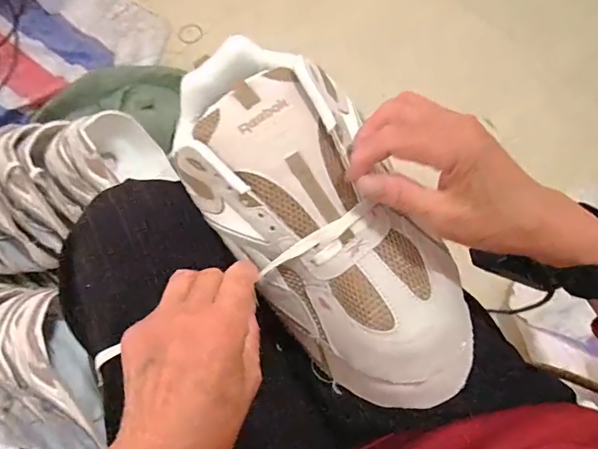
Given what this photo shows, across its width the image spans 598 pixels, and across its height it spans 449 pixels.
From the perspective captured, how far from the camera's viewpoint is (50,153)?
632 millimetres

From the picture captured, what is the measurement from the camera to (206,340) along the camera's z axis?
23.0 centimetres

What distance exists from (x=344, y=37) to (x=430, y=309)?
91.4 cm

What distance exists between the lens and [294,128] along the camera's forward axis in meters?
0.294

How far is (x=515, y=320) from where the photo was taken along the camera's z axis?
716mm

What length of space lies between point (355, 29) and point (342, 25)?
38mm

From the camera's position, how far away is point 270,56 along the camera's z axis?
0.351 metres

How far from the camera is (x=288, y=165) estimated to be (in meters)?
0.293

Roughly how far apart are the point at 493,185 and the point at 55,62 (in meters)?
0.924

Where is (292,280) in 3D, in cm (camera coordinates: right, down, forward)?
(-0.5, 4.1, 31.8)

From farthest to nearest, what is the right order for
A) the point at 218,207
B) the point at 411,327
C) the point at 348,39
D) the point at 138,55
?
the point at 348,39, the point at 138,55, the point at 218,207, the point at 411,327

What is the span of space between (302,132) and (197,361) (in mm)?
159

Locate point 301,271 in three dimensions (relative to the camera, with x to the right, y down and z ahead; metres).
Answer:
(0.002, 0.033, 0.311)

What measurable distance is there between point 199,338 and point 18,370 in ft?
1.575

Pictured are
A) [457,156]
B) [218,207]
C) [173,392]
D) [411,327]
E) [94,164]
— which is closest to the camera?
[173,392]

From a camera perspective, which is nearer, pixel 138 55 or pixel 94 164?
pixel 94 164

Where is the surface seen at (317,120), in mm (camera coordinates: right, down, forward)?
(13, -71, 304)

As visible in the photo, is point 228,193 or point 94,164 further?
point 94,164

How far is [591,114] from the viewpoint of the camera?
1.128 m

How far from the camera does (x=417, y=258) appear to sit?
303 millimetres

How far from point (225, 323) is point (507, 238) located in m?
0.169

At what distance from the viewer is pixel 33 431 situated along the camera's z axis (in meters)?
0.625

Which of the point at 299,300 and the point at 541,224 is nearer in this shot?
the point at 541,224
